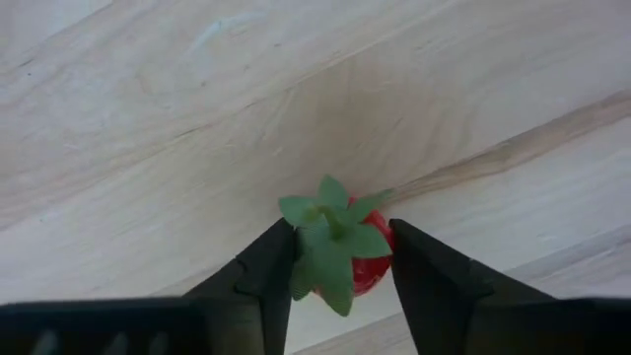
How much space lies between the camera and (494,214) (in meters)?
0.113

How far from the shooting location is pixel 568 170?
0.109 meters

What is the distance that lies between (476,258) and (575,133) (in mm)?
54

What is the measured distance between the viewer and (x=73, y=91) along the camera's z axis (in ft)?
0.350

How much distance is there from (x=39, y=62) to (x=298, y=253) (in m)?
0.106

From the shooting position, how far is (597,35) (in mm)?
99

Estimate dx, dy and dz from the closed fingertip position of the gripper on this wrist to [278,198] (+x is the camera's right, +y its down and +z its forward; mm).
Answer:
(-24, -13, 4)

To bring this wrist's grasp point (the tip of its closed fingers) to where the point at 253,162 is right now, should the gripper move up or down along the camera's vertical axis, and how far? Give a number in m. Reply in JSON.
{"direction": "up", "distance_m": 0.025}

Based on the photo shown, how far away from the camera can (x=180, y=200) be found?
4.52 inches

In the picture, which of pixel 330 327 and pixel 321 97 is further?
pixel 330 327

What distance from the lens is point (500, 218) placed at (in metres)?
0.114

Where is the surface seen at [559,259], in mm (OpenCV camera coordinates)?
(89, 29, 117)

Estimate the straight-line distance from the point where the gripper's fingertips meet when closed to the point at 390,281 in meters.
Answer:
0.028

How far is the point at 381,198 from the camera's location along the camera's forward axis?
0.109 meters

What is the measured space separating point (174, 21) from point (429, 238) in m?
0.102

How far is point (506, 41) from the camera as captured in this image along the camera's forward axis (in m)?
0.100

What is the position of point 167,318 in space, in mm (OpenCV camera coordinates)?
(-17, 15, 35)

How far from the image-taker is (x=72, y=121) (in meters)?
0.109

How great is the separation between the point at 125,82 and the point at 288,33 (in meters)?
0.057

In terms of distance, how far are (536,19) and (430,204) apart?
67 millimetres

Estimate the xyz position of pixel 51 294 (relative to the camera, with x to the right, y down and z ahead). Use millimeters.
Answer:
(-106, 45, 125)

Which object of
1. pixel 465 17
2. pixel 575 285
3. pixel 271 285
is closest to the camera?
pixel 271 285

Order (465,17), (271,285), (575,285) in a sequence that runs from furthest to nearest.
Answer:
(575,285) > (465,17) > (271,285)

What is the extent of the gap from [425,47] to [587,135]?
63 millimetres

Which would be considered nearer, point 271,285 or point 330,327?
point 271,285

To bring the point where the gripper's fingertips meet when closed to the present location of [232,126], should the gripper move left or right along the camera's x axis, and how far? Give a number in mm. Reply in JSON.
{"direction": "left", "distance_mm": 39}

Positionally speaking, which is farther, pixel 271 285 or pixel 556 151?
pixel 556 151
